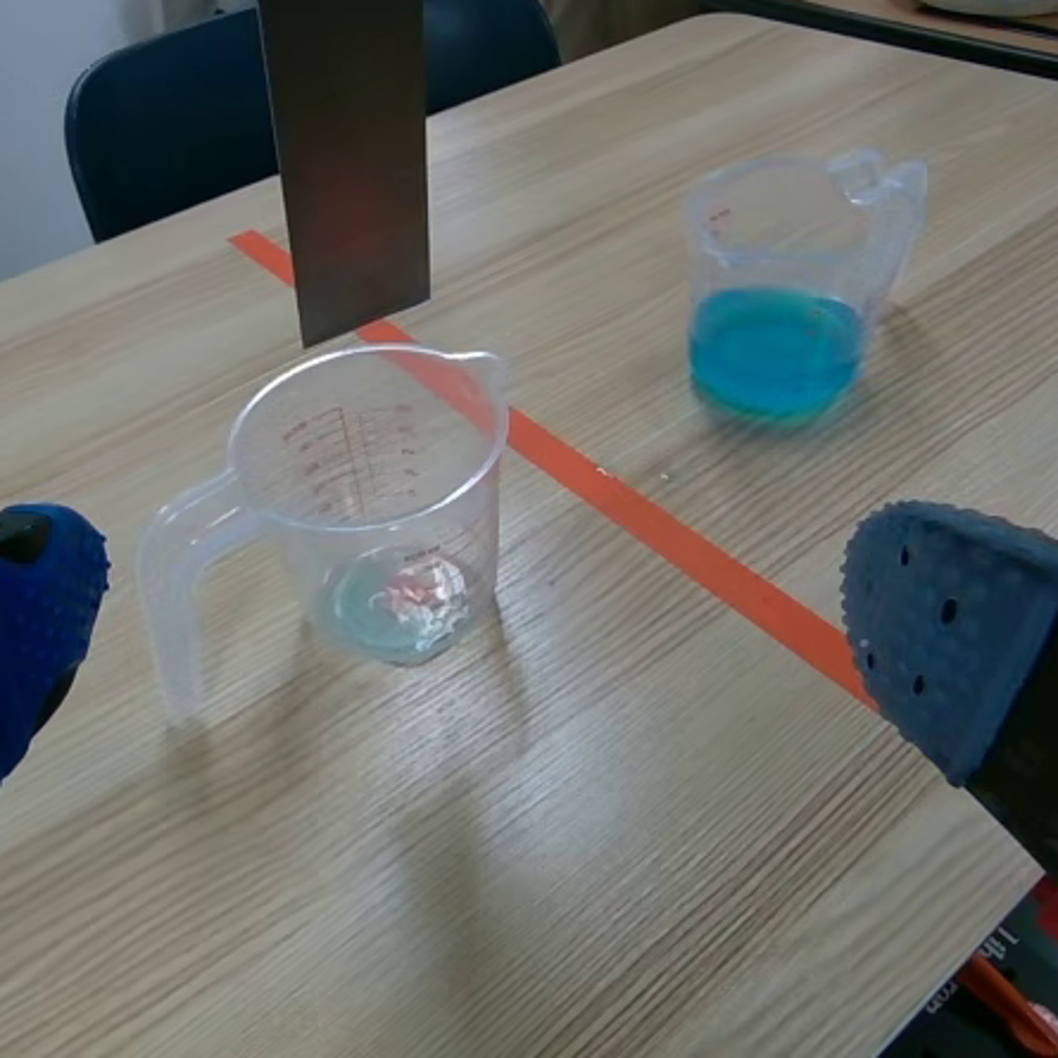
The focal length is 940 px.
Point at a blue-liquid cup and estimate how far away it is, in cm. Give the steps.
Position in the image: (835, 231)
Endpoints: (806, 161), (810, 418)
Apparent size = sqrt((810 - 806)^2 + (418 - 161)^2) = 257 px
Physical size: about 11.6 cm
Distance = focal length * physical size / apparent size = 940 * 11.6 / 257 = 42.4 cm
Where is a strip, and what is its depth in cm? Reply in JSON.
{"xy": [792, 624], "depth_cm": 33.9}
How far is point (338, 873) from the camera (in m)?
0.290
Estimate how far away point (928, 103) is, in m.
0.658
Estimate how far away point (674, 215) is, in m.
0.576
